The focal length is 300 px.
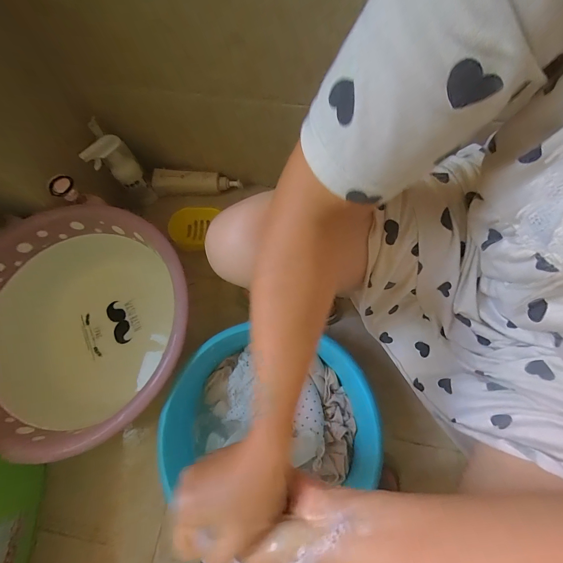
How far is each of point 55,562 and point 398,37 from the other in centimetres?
100.2

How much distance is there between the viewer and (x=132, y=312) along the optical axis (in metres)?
0.790

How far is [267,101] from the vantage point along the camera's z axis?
0.634 m

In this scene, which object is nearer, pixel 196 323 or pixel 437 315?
pixel 437 315

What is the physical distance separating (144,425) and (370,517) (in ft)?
2.063

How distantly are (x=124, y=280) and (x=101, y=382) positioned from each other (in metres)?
0.265

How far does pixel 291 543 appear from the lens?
0.230 metres

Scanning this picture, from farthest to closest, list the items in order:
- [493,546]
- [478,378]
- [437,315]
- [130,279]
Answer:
1. [130,279]
2. [437,315]
3. [478,378]
4. [493,546]

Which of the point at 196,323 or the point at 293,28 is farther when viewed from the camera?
the point at 196,323

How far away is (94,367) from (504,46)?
92.0 centimetres

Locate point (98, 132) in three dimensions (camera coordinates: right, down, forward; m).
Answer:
(-0.467, -0.381, 0.760)

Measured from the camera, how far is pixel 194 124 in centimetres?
74.9

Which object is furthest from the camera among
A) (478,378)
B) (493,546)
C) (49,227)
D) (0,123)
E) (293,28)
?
(49,227)

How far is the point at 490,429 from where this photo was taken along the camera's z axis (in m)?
0.319

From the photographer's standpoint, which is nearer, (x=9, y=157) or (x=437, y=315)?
(x=437, y=315)

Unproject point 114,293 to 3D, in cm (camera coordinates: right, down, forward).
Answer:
(-45.1, 3.2, 80.4)

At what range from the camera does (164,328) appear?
77.5 cm

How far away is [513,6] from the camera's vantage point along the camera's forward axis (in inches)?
4.58

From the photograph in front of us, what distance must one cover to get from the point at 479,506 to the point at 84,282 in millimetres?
883

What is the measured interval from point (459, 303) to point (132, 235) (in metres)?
0.671

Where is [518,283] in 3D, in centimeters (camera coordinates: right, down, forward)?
(20.0, 0.2, 25.0)

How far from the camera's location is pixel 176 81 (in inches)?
23.67

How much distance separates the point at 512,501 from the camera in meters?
0.214
